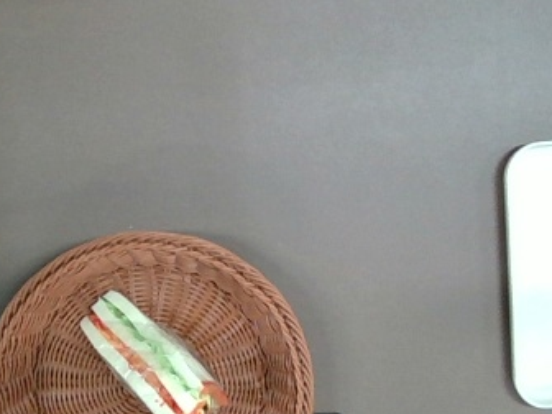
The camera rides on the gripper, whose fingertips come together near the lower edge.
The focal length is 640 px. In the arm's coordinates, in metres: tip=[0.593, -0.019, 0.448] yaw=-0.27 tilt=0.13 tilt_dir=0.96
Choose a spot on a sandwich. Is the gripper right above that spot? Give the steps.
Sandwich: pixel (150, 363)
Spot straight below the gripper: (181, 247)
Gap right in the picture ≈ -0.027 m
Gap up in the picture ≈ -0.091 m
Picture right, in the arm's axes = (cos(yaw), sin(yaw)) = (cos(-0.27), sin(-0.27)) = (0.964, -0.267)
Picture up, in the arm's axes = (-sin(yaw), cos(yaw)) = (0.267, 0.964)
Move = gap right · picture right + gap up · picture up = -0.027 · (0.964, -0.267) + (-0.091) · (0.267, 0.964) = (-0.050, -0.081) m
Goal = tip + move = (0.593, -0.019) + (-0.050, -0.081) = (0.543, -0.100) m
Length of the move = √((-0.050)² + (-0.081)²) = 0.095 m
Lined up (within 0.02 m)? 0.095 ≥ 0.02, so no
